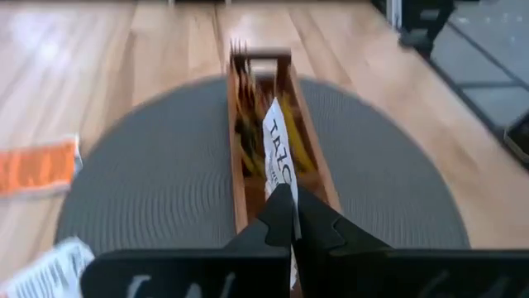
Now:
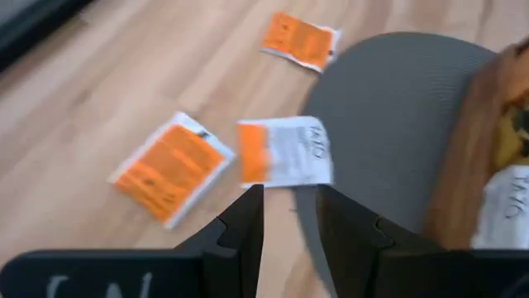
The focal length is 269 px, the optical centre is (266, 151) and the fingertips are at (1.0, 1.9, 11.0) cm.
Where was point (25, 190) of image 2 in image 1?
out of view
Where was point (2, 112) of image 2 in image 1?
out of view
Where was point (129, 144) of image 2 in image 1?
out of view
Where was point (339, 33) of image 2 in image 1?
[78, 137]
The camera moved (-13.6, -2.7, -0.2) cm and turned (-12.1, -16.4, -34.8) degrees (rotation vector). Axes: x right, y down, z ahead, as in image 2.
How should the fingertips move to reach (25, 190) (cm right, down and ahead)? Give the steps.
Match in image 1: out of view, so can't triangulate
Estimated depth: about 19.6 cm
Right of the camera: about -17.9 cm
Down from the camera: about 2.9 cm
From the fingertips = (right, down, depth) - fingertips = (-17.9, 2.9, 19.6) - (1.0, 1.9, 11.0) = (-18.9, 1.0, 8.6) cm
Would closing now pinch that exact spot? no
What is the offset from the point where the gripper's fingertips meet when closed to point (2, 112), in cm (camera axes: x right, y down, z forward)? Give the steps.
Match in image 1: out of view, so can't triangulate
Estimated depth: about 21.4 cm
Right of the camera: about -21.4 cm
Down from the camera: about -3.2 cm
From the fingertips = (right, down, depth) - fingertips = (-21.4, -3.2, 21.4) - (1.0, 1.9, 11.0) = (-22.4, -5.1, 10.4) cm
Would closing now pinch that exact spot? no
